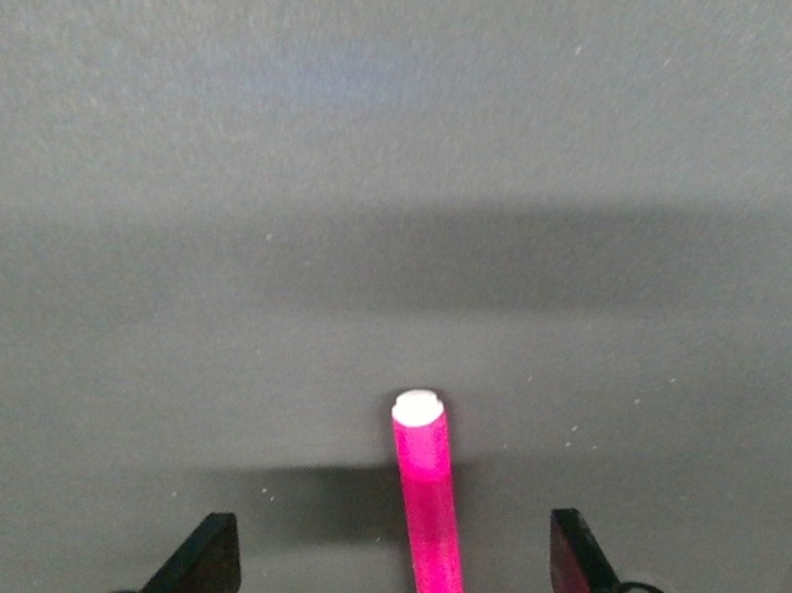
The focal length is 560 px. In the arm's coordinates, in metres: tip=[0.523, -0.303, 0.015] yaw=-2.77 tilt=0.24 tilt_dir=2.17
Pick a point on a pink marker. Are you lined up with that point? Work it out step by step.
Pink marker: at (419, 419)
Where the gripper would land: (397, 502)
Error right in the picture ≈ 0.008 m
Error up in the picture ≈ 0.038 m
Picture right, in the arm's axes = (cos(yaw), sin(yaw)) = (cos(-2.77), sin(-2.77)) = (-0.932, -0.363)
Picture up, in the arm's axes = (-sin(yaw), cos(yaw)) = (0.363, -0.932)
Move = error right × picture right + error up × picture up = 0.008 × (-0.932, -0.363) + 0.038 × (0.363, -0.932) = (0.006, -0.038) m
Goal = tip + move = (0.523, -0.303) + (0.006, -0.038) = (0.529, -0.341) m
Length of the move = √(0.006² + (-0.038)²) = 0.038 m
Lined up (within 0.02 m)? 0.038 ≥ 0.02, so no
